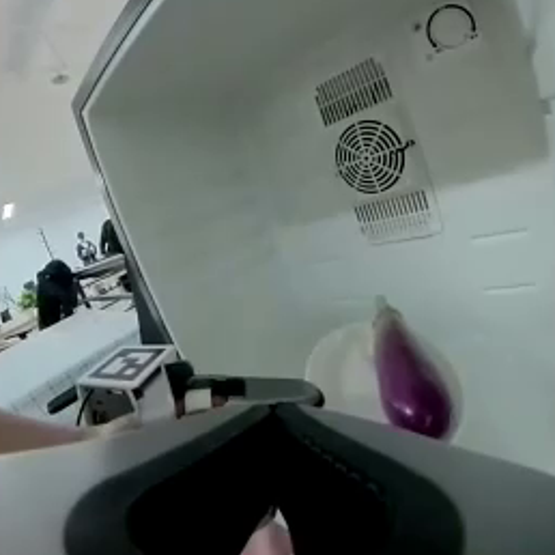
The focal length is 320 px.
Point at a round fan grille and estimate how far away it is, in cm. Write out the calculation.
Position in the image: (371, 151)
Edge pixels: (373, 121), (373, 192)
Apparent size = 192 - 121 = 71 px
Real size ≈ 8.2 cm
Distance = focal length * real size / apparent size = 320 * 8.2 / 71 = 37.0 cm
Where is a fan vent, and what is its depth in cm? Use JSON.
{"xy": [356, 89], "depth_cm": 33.8}
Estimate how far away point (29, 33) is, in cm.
259.9
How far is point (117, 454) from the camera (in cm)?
6.8
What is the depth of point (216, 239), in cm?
42.0
